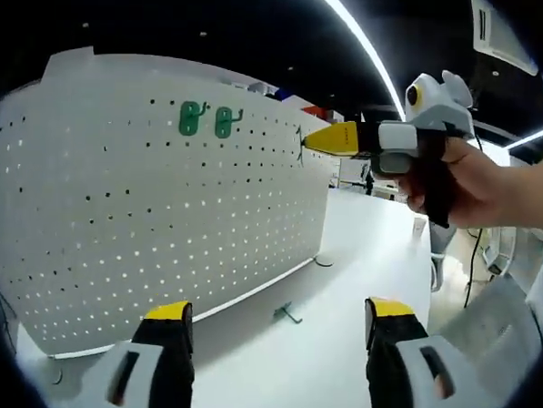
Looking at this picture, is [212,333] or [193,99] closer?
[193,99]

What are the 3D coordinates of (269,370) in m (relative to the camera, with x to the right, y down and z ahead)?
(-0.005, 0.230, 0.194)

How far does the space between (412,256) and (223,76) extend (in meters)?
3.309

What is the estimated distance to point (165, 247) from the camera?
222mm

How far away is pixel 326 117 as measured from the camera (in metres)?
4.414

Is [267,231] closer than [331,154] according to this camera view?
No

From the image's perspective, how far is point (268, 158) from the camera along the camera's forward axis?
0.321 m

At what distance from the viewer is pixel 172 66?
194.8 cm

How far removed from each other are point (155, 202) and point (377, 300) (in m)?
0.239

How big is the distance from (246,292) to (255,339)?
112 mm

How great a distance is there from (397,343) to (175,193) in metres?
0.252

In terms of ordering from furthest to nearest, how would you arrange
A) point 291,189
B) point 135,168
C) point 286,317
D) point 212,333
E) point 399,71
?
1. point 399,71
2. point 291,189
3. point 286,317
4. point 212,333
5. point 135,168

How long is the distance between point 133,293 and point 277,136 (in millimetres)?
338

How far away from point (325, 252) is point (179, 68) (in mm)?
2983

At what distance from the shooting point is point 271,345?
0.241 m

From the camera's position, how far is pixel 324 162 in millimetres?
456

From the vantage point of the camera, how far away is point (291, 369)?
19.6cm

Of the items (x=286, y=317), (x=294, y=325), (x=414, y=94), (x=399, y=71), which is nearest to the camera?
(x=414, y=94)

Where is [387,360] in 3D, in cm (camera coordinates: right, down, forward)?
(4.5, 6.1, 4.6)

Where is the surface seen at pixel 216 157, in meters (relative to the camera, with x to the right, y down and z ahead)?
(-0.075, -0.064, 0.251)

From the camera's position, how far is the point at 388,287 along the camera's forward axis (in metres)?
0.384

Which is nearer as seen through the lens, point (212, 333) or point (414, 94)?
point (414, 94)

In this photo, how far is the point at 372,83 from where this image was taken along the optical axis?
2946mm
